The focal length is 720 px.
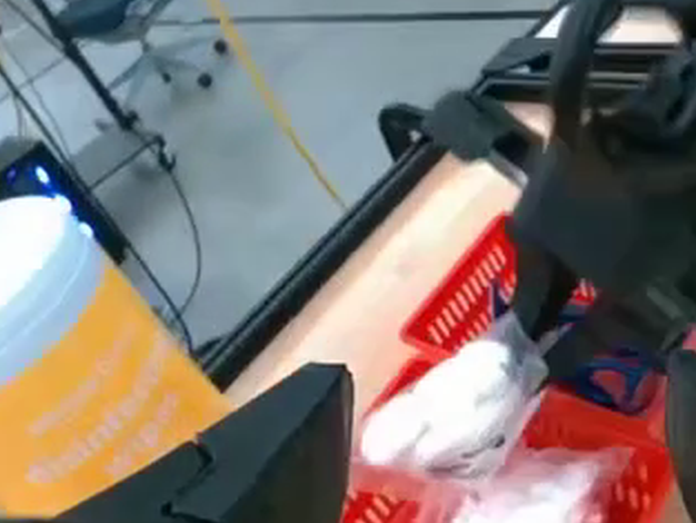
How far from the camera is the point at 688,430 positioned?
92 mm

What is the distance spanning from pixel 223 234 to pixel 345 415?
242.5 centimetres

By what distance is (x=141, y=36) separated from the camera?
3.494 meters

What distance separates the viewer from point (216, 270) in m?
2.331

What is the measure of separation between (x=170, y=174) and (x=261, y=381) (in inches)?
102.49

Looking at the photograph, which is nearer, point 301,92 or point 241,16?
point 301,92

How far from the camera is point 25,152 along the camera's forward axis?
8.019 feet

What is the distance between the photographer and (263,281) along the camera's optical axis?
2179 millimetres

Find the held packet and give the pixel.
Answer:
(454,408)

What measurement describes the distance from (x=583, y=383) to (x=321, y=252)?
28.0 cm

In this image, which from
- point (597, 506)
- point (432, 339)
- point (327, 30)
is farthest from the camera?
point (327, 30)

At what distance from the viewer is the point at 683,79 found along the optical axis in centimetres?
22.0

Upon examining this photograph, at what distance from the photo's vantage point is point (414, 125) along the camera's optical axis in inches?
25.46

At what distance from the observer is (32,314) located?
286mm

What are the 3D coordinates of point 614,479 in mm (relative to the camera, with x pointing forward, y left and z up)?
(305, -117, -96)

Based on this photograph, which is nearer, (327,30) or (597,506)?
(597,506)

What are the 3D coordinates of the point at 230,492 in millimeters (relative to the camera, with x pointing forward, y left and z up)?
(65, 10, -20)
